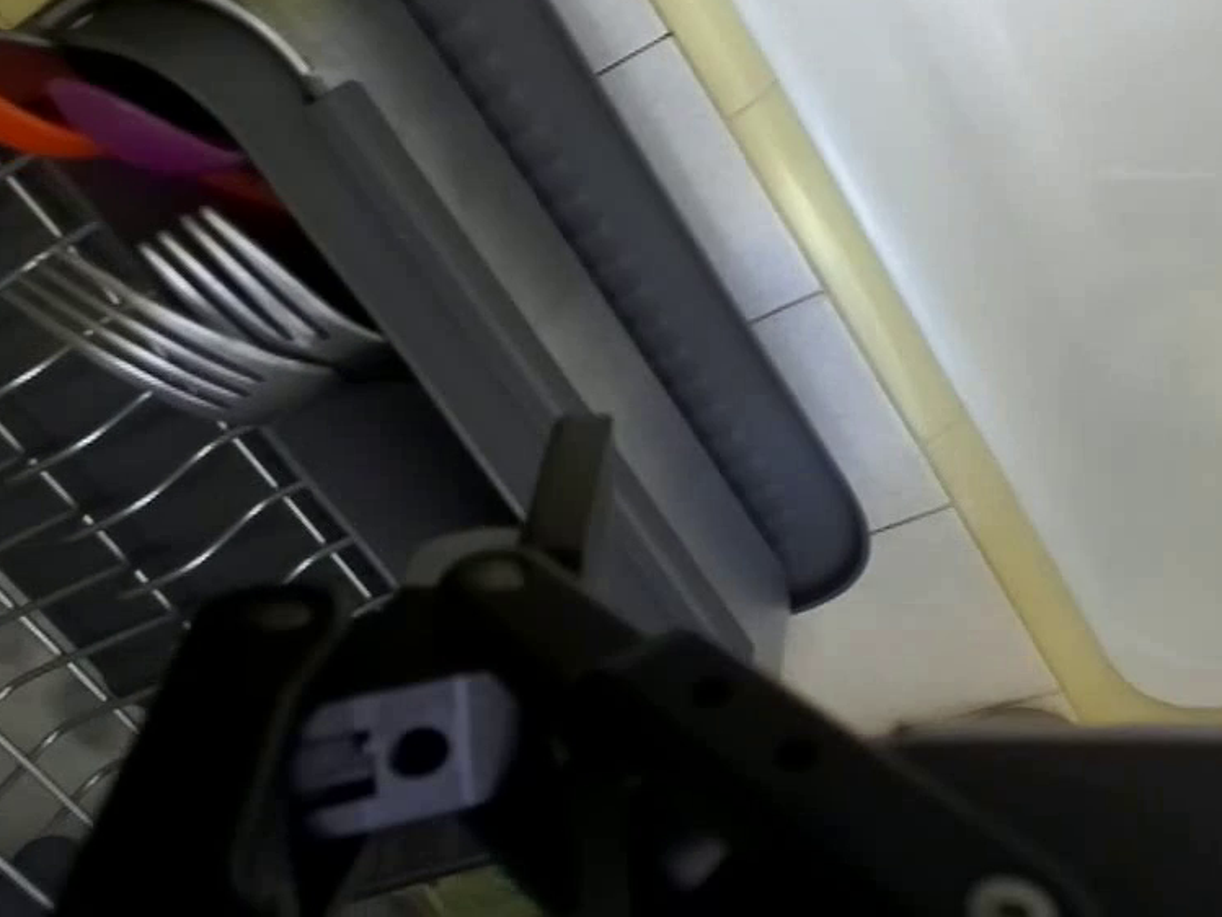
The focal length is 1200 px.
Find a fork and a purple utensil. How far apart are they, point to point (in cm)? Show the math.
Fork: pixel (240, 291), depth: about 27.8 cm
Purple utensil: pixel (101, 115), depth: about 25.3 cm
Gap across the image: about 4.1 cm
Depth gap = 27.8 - 25.3 = 2.5 cm
Total distance = sqrt(gap across the image^2 + depth gap^2) = sqrt(4.1^2 + 2.5^2) = 4.8 cm
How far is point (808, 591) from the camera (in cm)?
45.4
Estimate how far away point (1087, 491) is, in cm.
53.5
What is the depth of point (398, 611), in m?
0.118
